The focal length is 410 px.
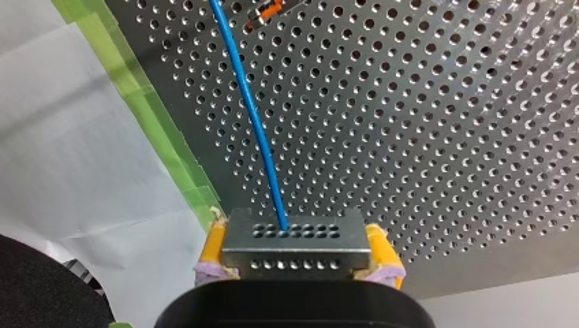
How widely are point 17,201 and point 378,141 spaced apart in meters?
0.509

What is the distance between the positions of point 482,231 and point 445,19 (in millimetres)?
232

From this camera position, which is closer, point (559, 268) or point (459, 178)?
point (459, 178)

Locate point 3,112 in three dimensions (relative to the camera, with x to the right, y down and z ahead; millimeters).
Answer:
(-338, -74, 484)

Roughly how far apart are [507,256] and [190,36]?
0.406 meters

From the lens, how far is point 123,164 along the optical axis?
0.495m

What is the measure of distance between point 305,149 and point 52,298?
0.472 meters

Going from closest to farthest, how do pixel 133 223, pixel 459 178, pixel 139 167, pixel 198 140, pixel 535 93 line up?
pixel 535 93 → pixel 459 178 → pixel 198 140 → pixel 139 167 → pixel 133 223

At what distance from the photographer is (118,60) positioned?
1.354ft

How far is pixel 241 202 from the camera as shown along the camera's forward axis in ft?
1.592

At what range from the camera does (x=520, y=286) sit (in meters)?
0.479

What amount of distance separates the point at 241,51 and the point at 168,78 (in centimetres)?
8.3

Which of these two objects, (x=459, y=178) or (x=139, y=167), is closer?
(x=459, y=178)

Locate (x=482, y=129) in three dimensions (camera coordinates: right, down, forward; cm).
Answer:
(17.8, -4.3, 38.4)

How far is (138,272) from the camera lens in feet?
1.997

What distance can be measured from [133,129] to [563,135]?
1.418 feet

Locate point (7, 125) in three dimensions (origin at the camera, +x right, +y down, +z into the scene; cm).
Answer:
(-34.1, -6.1, 49.5)

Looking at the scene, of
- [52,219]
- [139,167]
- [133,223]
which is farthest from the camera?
[52,219]

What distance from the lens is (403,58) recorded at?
363mm

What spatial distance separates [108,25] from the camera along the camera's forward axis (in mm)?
394

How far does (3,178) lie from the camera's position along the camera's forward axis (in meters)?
0.556

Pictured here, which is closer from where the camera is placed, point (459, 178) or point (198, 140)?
point (459, 178)

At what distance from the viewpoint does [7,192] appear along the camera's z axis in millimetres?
572
